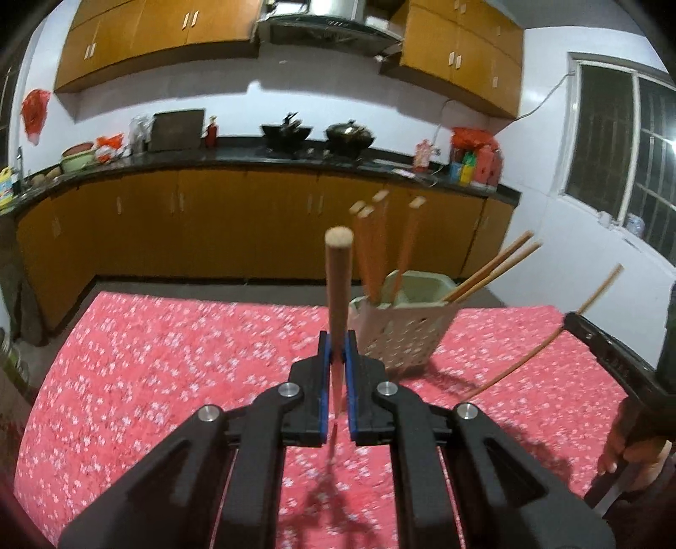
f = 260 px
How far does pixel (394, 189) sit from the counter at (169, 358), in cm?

roughly 138.8 cm

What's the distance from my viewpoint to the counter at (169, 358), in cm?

Somewhere near 30.4 cm.

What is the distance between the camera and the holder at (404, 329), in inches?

Approximately 11.6 in.

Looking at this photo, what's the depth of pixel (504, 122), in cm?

It's 160.7 cm away.

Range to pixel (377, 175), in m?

About 1.345 m.

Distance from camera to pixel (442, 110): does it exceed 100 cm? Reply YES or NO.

YES

